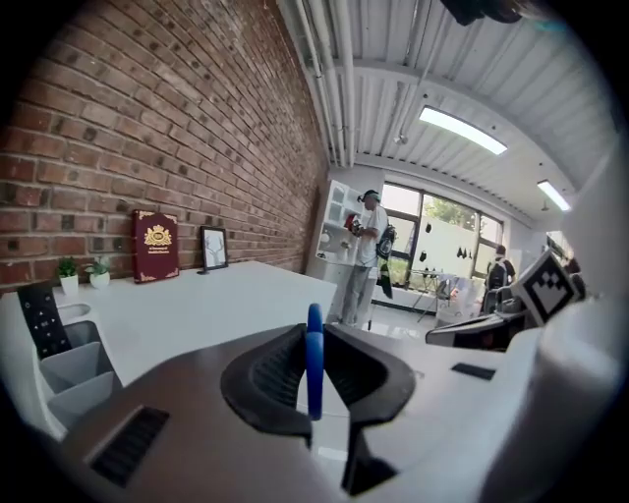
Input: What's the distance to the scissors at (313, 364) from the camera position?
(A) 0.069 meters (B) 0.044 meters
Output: A
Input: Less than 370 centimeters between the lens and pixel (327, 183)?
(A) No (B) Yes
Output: B
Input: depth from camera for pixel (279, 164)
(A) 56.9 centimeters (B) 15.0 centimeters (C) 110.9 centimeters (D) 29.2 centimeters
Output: C
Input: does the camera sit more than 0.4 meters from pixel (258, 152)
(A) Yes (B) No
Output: A
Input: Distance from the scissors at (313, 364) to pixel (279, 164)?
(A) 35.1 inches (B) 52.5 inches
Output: B
